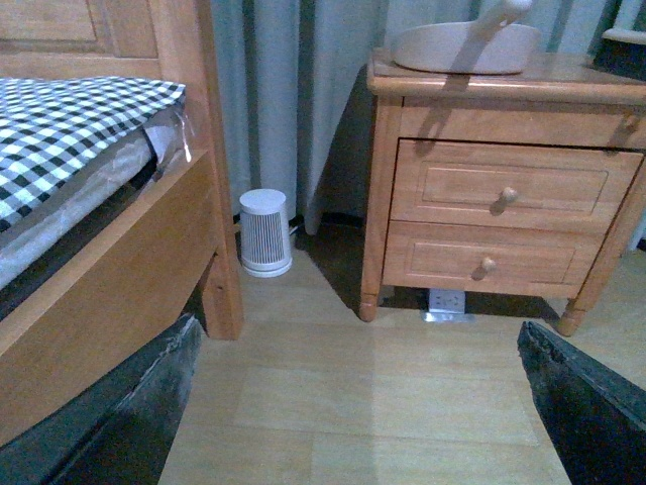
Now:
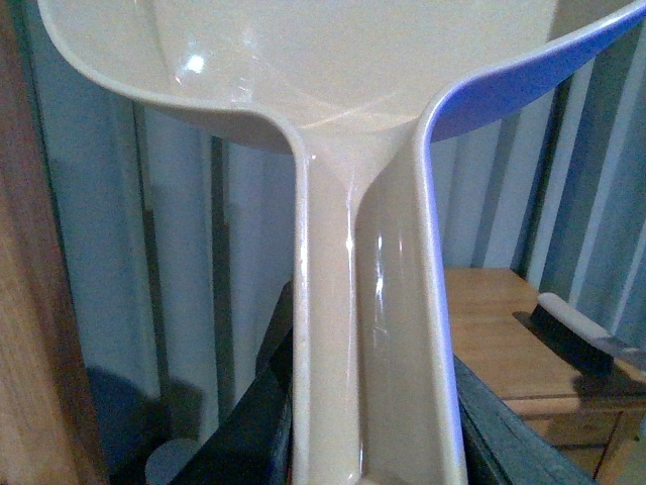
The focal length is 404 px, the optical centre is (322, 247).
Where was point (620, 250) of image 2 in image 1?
out of view
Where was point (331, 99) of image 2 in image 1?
out of view
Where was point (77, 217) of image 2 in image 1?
hidden
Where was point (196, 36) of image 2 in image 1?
out of view
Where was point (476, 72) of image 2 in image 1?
out of view
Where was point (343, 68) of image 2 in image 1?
out of view
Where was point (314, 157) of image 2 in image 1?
out of view
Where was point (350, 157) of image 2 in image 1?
out of view
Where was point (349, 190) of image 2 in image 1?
out of view
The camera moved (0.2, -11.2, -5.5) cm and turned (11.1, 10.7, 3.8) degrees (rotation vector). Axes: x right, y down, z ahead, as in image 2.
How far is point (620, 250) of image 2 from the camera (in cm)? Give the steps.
Match in image 1: out of view, so can't triangulate
Estimated depth ≈ 88.5 cm
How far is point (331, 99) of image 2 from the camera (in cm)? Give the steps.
Match in image 1: out of view, so can't triangulate
Estimated depth ≈ 17.2 cm
